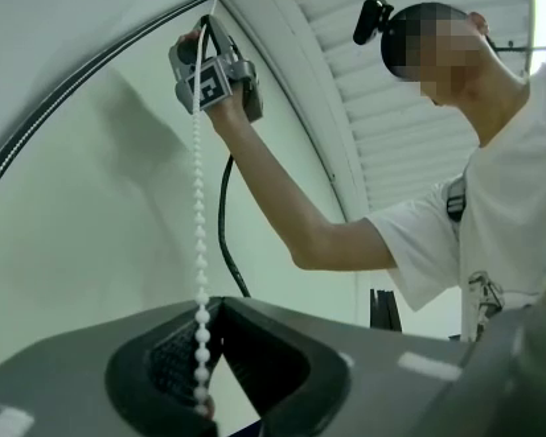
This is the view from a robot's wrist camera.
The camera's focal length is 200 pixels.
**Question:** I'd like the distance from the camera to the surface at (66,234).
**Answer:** 0.16m

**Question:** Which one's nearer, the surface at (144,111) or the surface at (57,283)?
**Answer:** the surface at (57,283)

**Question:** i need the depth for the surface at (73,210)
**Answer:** 0.17m

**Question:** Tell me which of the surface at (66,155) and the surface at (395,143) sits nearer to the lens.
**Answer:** the surface at (66,155)

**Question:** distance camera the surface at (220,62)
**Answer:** 0.20m

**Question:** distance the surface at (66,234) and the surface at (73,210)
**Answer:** 0.03m

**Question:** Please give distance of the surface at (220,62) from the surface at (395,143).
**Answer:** 2.11m

